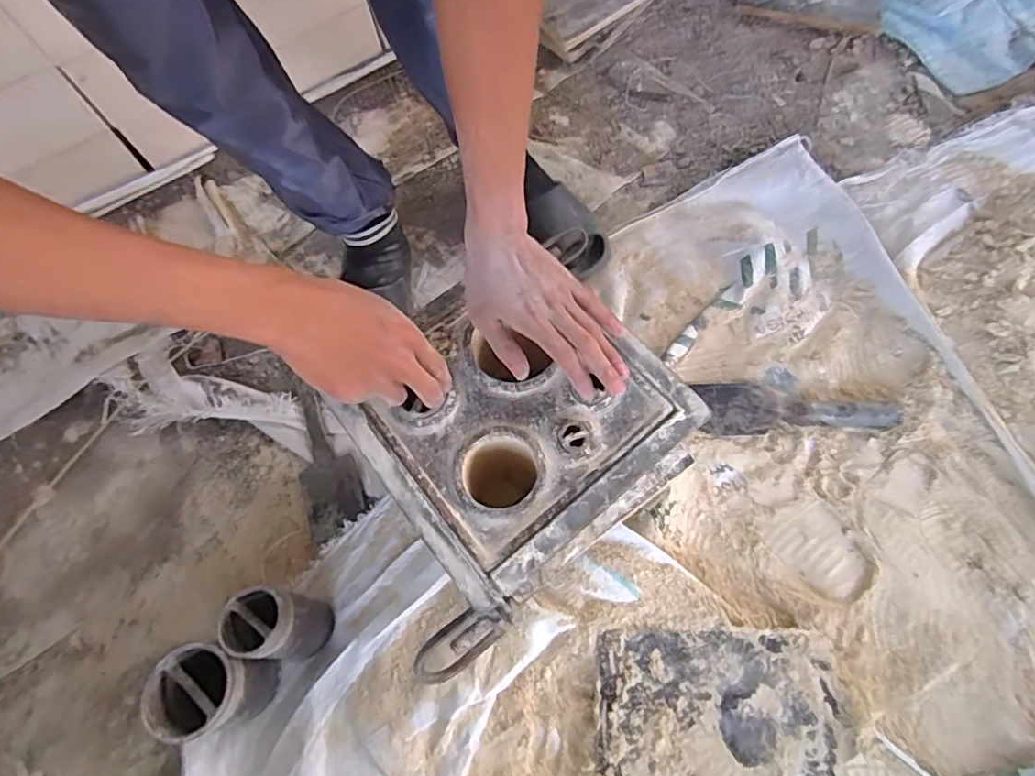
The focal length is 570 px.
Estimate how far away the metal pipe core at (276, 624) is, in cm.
55.8
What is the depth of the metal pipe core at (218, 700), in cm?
53.9
